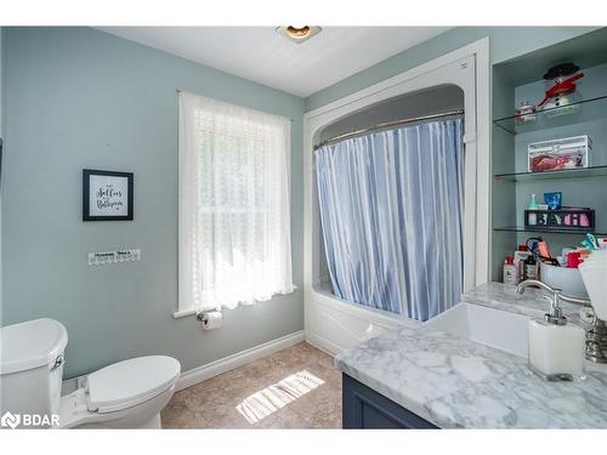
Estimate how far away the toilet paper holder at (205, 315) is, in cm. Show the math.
Edges: (196, 316), (217, 316)
Real size ≈ 15.9 cm
Apparent size = 217 - 196 = 21 px
Focal length ≈ 270 px
Distance from the camera = focal length * real size / apparent size = 270 * 15.9 / 21 = 204.4 cm
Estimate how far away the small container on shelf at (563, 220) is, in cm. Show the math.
Edges: (523, 217), (595, 219)
Real size ≈ 37.7 cm
Apparent size = sqrt((595 - 523)^2 + (219 - 217)^2) = 72 px
Distance from the camera = focal length * real size / apparent size = 270 * 37.7 / 72 = 141.4 cm
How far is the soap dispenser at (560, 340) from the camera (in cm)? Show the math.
Edges: (551, 288), (551, 379)
Real size ≈ 24.2 cm
Apparent size = 379 - 288 = 91 px
Distance from the camera = focal length * real size / apparent size = 270 * 24.2 / 91 = 71.8 cm
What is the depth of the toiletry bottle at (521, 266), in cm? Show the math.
Edges: (525, 244), (516, 283)
Real size ≈ 21.3 cm
Apparent size = sqrt((525 - 516)^2 + (283 - 244)^2) = 40 px
Distance from the camera = focal length * real size / apparent size = 270 * 21.3 / 40 = 143.8 cm
